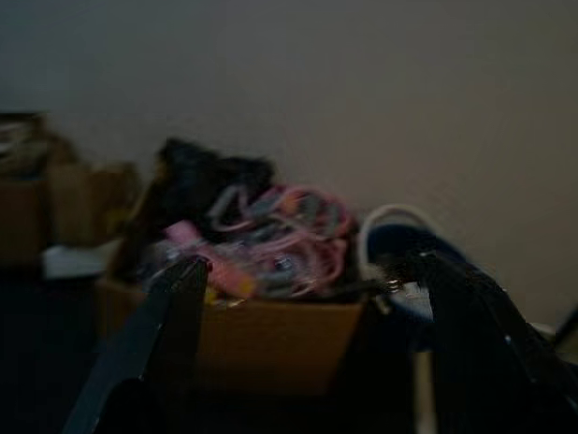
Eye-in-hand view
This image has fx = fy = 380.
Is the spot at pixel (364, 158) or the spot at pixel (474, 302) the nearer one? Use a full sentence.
Comparing how far the spot at pixel (364, 158) and the spot at pixel (474, 302) are from the camera, the nearer is the spot at pixel (474, 302).
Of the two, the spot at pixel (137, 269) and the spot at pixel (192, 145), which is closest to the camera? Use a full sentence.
Of the spot at pixel (137, 269) and the spot at pixel (192, 145), the shallower in depth is the spot at pixel (137, 269).
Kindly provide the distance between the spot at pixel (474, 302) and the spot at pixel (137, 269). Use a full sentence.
The distance separating the spot at pixel (474, 302) and the spot at pixel (137, 269) is roughly 661mm.
